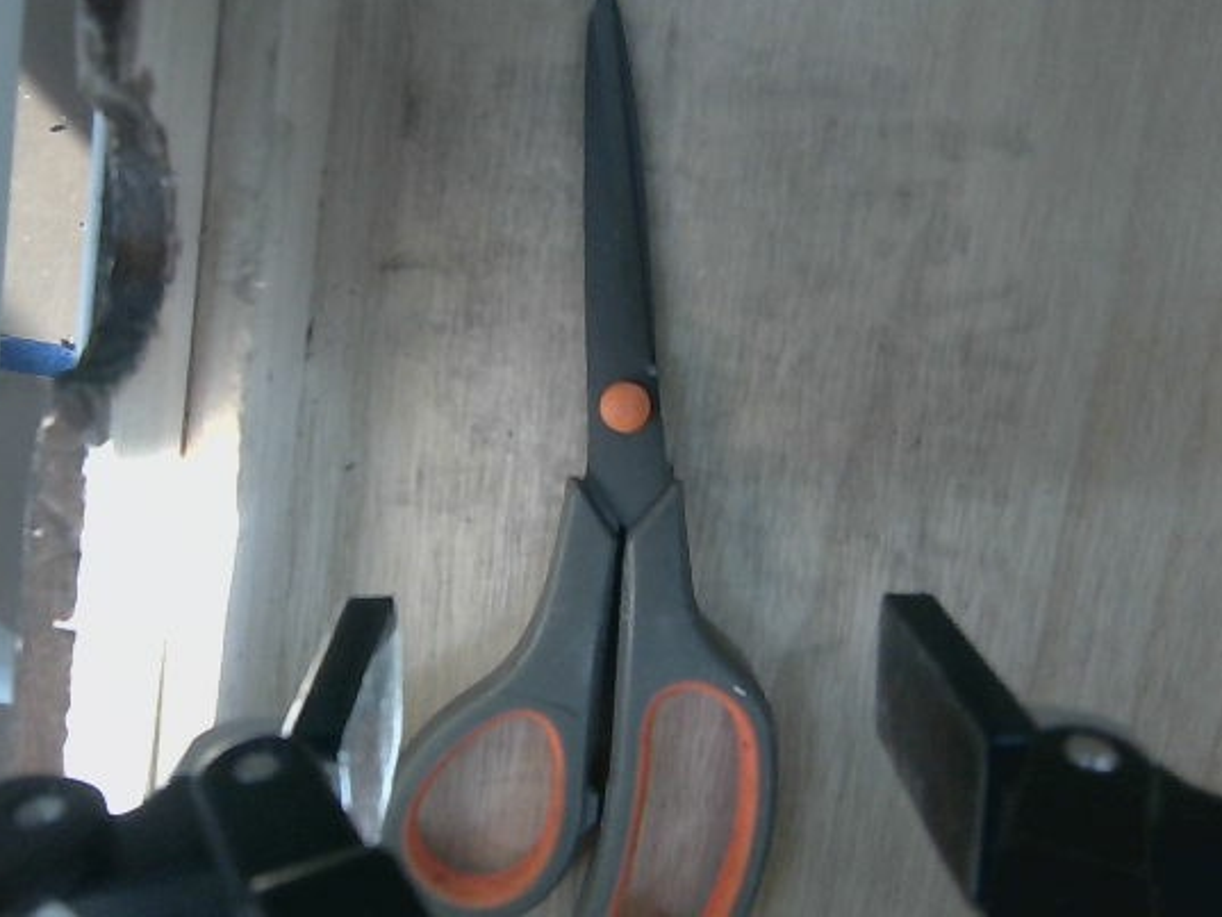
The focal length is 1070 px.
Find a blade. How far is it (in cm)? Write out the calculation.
Location: (629, 472)
Edge pixels: (628, 64), (628, 524)
Size in the image = 524 − 64 = 460 px
Real size ≈ 8.9 cm
Distance = focal length × real size / size in the image = 1070 × 8.9 / 460 = 20.7 cm
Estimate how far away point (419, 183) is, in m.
0.210
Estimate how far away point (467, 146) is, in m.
0.209
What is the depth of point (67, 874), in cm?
8.9
